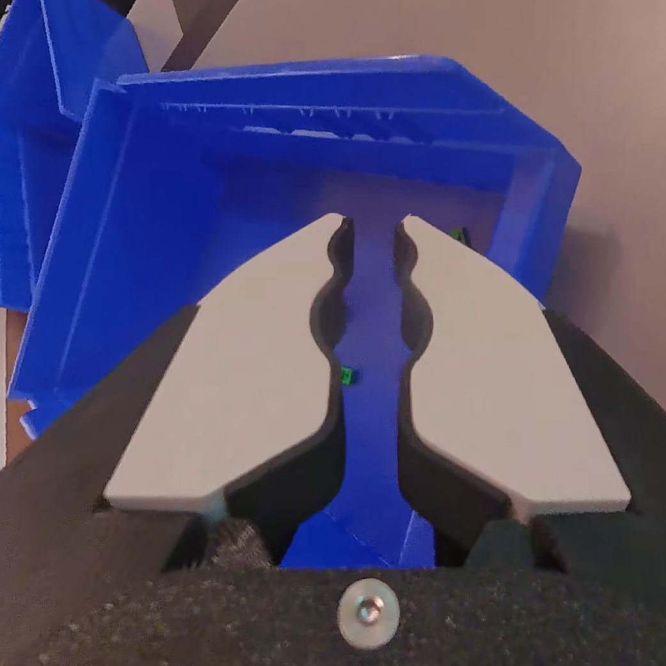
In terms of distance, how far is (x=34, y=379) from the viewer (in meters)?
0.364

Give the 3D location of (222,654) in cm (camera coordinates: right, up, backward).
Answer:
(-0.9, -2.8, -5.2)

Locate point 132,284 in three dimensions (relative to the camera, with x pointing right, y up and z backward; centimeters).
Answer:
(-14.0, 4.0, -37.9)

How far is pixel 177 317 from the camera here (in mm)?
96

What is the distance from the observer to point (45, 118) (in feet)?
2.040

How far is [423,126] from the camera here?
183mm

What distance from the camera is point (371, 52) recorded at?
29.5 centimetres

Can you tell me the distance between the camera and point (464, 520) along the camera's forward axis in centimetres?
7.3

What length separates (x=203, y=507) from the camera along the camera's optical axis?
0.221 ft

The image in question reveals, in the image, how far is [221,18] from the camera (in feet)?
1.398

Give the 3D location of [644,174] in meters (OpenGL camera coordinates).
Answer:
(0.123, 0.063, -0.184)

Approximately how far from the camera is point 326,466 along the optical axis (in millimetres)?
75
